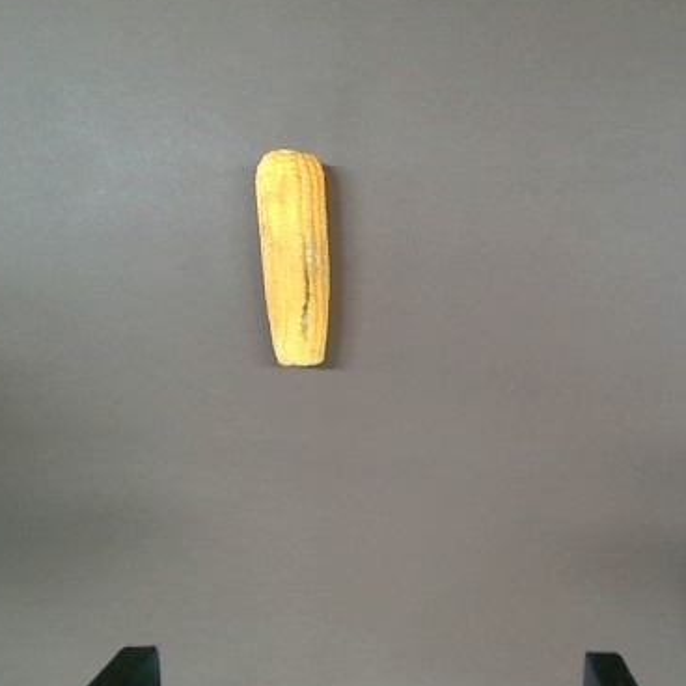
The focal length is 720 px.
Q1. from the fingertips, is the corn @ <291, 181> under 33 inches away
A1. Yes.

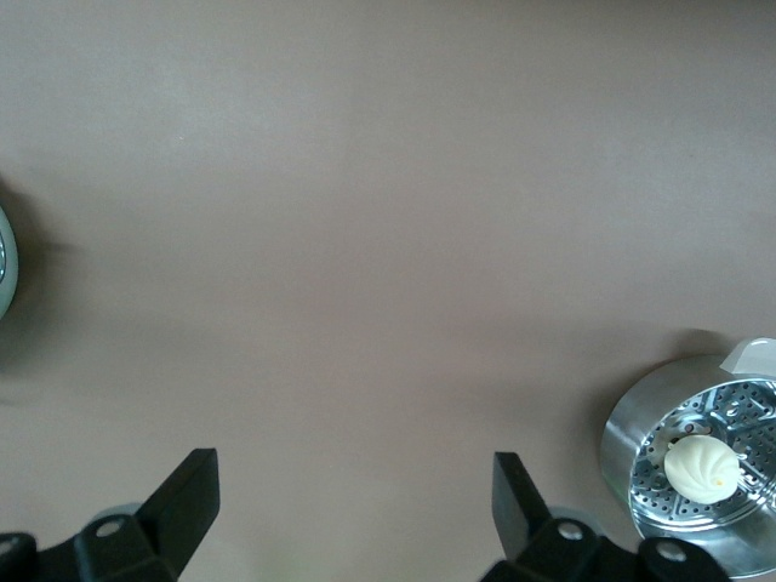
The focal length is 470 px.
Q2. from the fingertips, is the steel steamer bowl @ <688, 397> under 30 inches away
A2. Yes.

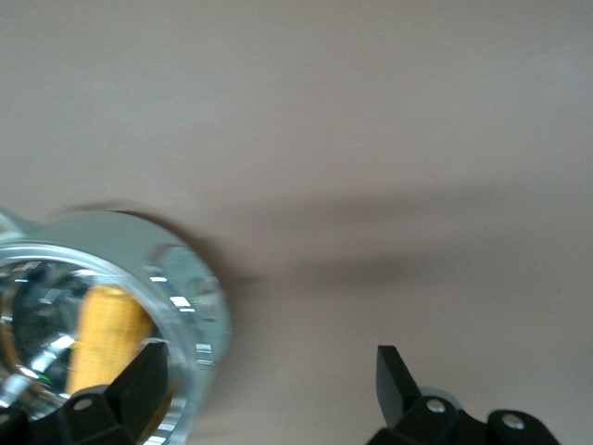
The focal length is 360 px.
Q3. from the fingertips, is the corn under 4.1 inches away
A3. No.

